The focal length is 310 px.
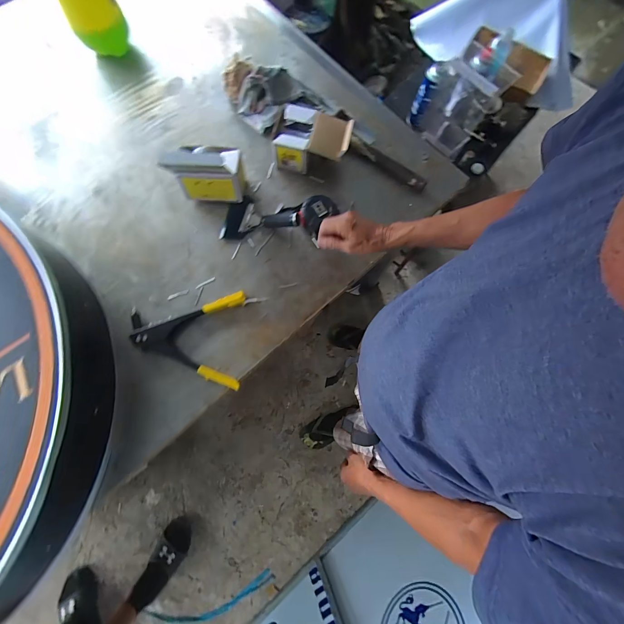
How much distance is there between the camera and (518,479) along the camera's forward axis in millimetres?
213

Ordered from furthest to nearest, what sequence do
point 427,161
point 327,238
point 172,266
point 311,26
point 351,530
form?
point 311,26 → point 351,530 → point 427,161 → point 172,266 → point 327,238

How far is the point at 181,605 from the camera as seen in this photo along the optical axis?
1.14 metres

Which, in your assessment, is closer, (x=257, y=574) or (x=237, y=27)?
(x=237, y=27)

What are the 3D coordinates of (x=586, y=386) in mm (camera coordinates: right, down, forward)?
(149, 40, 169)

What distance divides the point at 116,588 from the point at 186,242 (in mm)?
1314

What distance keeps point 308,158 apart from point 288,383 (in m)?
0.92

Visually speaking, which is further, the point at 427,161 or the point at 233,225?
the point at 427,161

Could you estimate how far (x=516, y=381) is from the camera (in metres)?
0.21

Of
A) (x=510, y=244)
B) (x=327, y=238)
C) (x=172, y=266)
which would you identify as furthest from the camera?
(x=172, y=266)

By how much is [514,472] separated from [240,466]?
4.084ft

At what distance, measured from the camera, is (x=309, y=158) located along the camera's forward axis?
2.346 feet

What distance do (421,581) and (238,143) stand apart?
1.28 metres

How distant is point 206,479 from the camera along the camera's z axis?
4.217 feet

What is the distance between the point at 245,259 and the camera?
2.299 feet

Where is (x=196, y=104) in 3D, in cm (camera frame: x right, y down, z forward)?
(-29.8, -53.6, 80.5)

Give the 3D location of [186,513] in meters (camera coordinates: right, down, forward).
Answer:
(-0.496, 0.794, 1.229)

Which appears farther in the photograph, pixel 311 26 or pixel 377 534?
pixel 311 26

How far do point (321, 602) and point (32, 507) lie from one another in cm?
100.5

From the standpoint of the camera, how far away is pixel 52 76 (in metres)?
0.84

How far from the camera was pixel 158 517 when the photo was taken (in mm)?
1194

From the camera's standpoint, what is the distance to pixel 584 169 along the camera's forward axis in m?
0.21

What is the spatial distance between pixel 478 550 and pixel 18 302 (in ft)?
2.37
